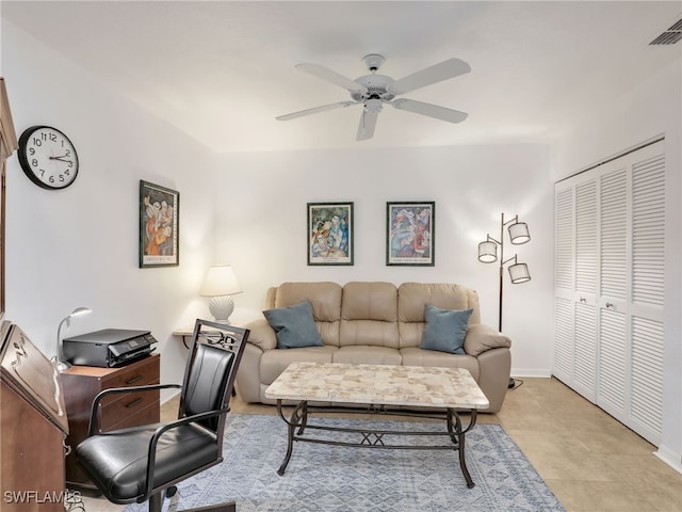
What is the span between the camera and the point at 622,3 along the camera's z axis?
1824 millimetres

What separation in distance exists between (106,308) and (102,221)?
2.03 ft

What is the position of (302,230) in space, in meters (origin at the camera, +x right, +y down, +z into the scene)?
(-0.46, -0.30, 4.43)

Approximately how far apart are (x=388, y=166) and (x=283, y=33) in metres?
2.43

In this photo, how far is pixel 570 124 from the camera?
140 inches

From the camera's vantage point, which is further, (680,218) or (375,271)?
(375,271)

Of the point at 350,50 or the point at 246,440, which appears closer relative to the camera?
the point at 350,50

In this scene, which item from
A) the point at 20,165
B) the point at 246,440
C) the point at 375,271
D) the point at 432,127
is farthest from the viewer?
the point at 375,271

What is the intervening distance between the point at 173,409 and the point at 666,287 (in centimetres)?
389

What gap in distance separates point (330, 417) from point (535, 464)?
1.51m

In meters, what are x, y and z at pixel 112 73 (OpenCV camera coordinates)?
(-1.55, -1.24, 2.52)

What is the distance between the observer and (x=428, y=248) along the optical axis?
425 centimetres

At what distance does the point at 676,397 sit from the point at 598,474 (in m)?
0.72

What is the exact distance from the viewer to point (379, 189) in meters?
4.33

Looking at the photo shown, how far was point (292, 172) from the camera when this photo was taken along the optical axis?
4.45 metres

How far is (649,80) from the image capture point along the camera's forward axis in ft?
8.63

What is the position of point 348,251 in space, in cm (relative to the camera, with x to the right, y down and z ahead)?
(9, -6, 434)

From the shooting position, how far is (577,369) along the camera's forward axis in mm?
3639

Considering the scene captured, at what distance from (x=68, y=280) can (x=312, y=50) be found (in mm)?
2058

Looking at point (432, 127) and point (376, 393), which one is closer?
point (376, 393)

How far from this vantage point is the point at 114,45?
219 cm

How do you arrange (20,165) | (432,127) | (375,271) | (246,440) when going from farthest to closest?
(375,271) → (432,127) → (246,440) → (20,165)

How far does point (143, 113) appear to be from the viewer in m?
3.09
